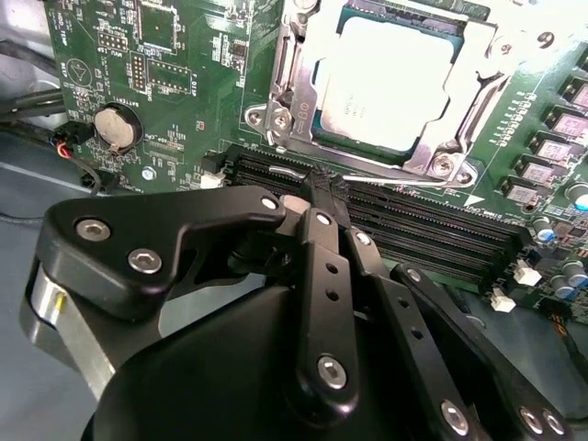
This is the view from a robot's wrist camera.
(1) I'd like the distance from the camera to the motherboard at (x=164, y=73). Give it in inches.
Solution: Approximately 6.2in
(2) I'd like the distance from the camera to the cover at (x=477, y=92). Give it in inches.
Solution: Approximately 5.1in
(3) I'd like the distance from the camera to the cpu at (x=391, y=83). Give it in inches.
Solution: Approximately 5.2in
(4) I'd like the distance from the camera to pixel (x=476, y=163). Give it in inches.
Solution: Approximately 6.0in
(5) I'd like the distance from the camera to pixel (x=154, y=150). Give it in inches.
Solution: Approximately 7.2in
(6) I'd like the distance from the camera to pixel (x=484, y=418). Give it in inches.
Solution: Approximately 3.1in
